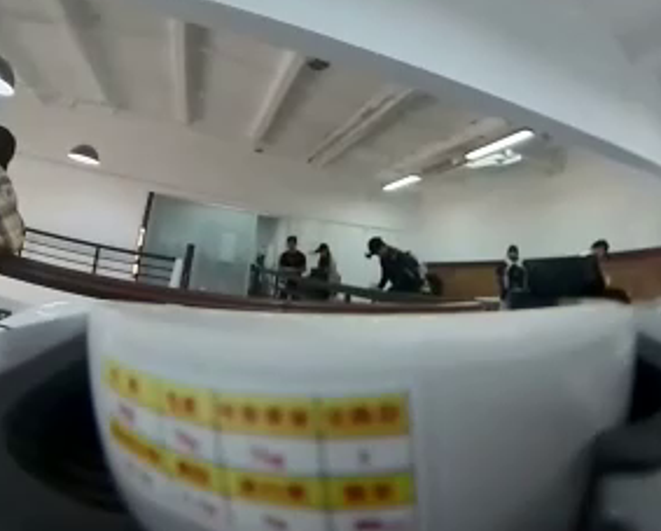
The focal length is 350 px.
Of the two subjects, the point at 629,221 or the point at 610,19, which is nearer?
the point at 610,19

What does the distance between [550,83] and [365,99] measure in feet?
11.160

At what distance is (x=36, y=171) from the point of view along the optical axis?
5.175m

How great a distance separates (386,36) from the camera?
5.449ft

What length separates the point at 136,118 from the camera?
574.5 cm

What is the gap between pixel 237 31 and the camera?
153.5cm

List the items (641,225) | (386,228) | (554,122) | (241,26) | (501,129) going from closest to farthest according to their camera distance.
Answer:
1. (241,26)
2. (554,122)
3. (641,225)
4. (501,129)
5. (386,228)

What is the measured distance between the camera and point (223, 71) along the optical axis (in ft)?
15.447

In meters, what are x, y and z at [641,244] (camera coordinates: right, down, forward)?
(4.208, 0.036, 3.991)

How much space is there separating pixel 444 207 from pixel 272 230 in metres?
3.277

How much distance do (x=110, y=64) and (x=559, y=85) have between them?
245.58 inches

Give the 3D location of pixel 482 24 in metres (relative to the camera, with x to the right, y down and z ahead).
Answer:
(1.092, -1.623, 1.944)

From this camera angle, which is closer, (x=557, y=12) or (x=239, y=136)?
(x=557, y=12)

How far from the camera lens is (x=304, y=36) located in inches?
60.72

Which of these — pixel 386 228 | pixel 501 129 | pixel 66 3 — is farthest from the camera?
pixel 386 228

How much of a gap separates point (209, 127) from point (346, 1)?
17.468ft

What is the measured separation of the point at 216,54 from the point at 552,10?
4355 millimetres

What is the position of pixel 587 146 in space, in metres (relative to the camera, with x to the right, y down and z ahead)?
(2.299, -0.905, 2.587)

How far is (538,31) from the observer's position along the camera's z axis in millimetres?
2181

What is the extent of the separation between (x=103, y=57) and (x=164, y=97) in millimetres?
1313

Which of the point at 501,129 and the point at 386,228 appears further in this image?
the point at 386,228

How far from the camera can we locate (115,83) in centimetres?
516.0

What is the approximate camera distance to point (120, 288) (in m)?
1.218
